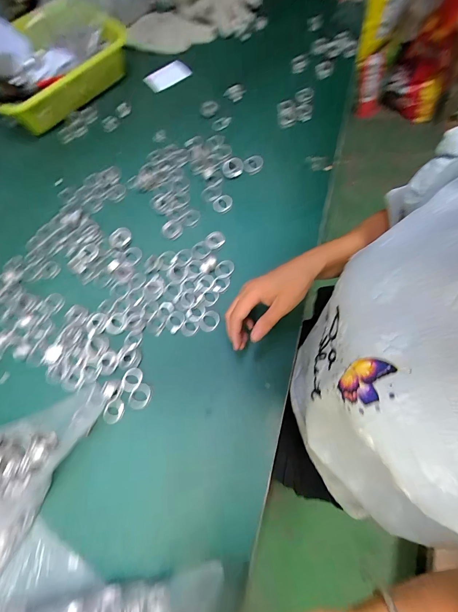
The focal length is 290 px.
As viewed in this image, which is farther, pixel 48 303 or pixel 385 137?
pixel 385 137

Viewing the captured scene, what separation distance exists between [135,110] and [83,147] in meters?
0.134

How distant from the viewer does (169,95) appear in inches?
23.54

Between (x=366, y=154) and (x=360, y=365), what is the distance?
1.615 m

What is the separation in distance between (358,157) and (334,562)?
1.749 metres

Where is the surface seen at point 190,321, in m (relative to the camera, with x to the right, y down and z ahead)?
(-0.055, 0.023, 0.414)

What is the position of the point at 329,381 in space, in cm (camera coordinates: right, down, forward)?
(9.7, 7.2, 27.5)

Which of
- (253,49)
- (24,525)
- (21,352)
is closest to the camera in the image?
(24,525)

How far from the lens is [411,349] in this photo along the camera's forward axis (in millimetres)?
210

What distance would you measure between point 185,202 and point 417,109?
1.666 m

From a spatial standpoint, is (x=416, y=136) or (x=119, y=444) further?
(x=416, y=136)

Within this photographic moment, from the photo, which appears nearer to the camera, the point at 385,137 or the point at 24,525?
the point at 24,525

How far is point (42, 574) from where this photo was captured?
32.4cm

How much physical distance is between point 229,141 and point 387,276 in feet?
1.329

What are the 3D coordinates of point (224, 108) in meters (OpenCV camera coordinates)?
(-0.009, -0.370, 0.536)

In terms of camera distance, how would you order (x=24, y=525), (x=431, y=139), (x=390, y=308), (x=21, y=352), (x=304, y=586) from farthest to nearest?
(x=431, y=139) → (x=304, y=586) → (x=21, y=352) → (x=24, y=525) → (x=390, y=308)

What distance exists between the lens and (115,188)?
0.497 meters

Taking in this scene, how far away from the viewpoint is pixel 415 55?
1323 mm

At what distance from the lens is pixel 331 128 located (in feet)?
1.732

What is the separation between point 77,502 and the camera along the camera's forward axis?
0.363m

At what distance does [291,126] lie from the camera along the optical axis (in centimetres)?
52.8

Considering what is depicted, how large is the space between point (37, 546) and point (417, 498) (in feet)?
1.358

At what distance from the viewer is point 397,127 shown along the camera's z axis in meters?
1.503
